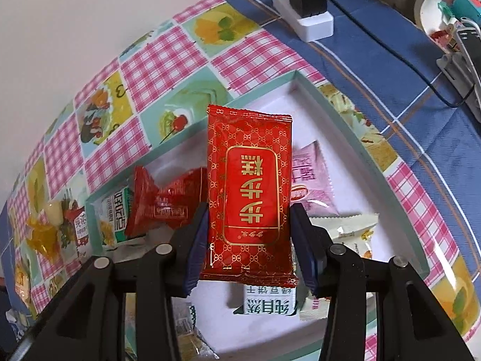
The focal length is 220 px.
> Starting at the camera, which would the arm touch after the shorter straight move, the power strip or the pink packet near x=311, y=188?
the pink packet
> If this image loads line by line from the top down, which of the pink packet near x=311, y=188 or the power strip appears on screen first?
the power strip
